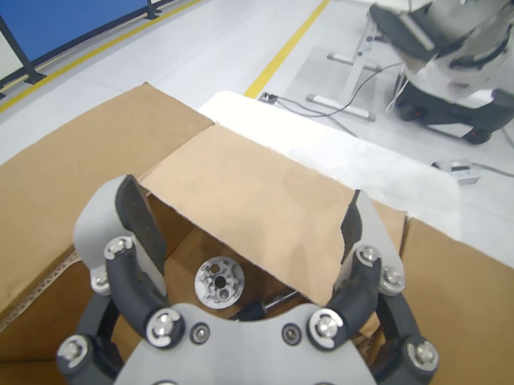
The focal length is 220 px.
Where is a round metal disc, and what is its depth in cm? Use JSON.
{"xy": [219, 281], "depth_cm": 29.9}
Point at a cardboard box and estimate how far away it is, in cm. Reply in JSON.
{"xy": [20, 291], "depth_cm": 15.3}
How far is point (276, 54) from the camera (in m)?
2.029
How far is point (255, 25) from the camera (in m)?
2.446
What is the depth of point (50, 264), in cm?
16.6
